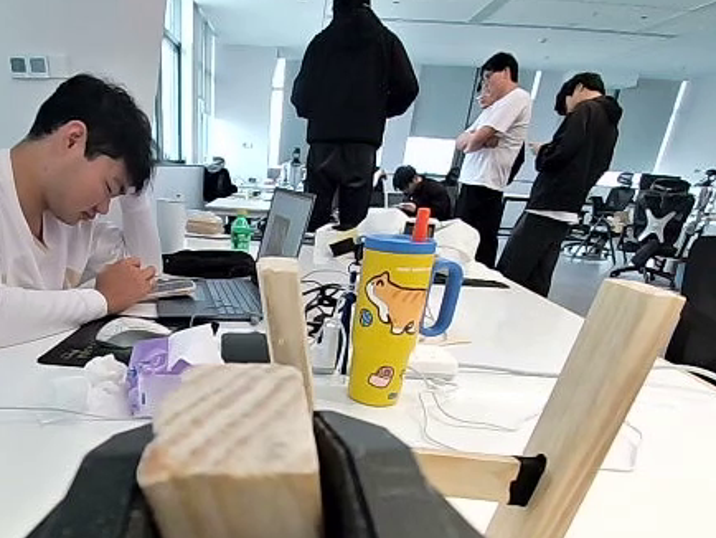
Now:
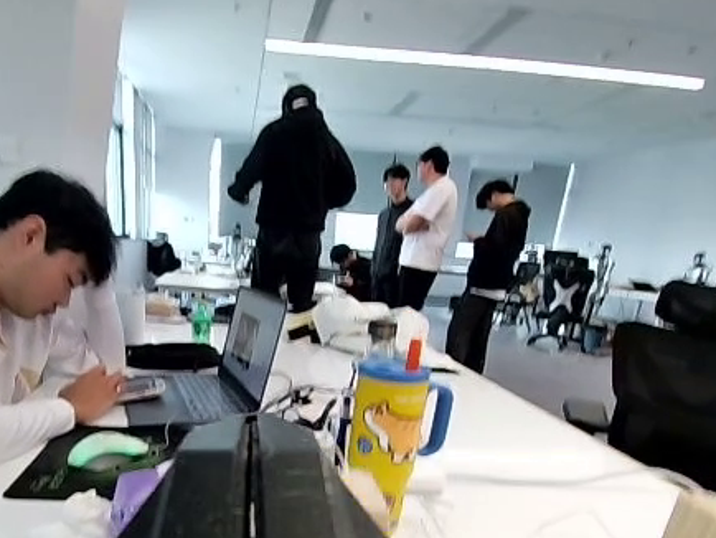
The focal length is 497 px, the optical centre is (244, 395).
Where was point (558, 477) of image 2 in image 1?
hidden
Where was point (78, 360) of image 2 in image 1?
[116, 263]
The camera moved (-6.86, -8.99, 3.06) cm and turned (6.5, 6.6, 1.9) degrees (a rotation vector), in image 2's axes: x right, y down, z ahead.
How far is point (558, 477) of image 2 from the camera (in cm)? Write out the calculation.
In image 1: hidden, so can't triangulate
Depth by eye: about 78.4 cm
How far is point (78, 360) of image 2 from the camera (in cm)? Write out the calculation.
In image 1: (116, 263)
Lens distortion: small
Corrected for the turn = (116, 263) rotated by (-6.5, -6.6, -1.9) degrees = (53, 323)
Parallax in y = 323 - 360 = -37 px
Pixels from centre = 323 - 395 = -72 px
Depth = (focal length * move down - pixels from centre * move ahead) / parallax = (497 * (-8.99) - (-72) * 3.06) / (-37) = (-4468.03 - (-220.32)) / (-37) = -4247.71 / (-37) = 114.8 cm
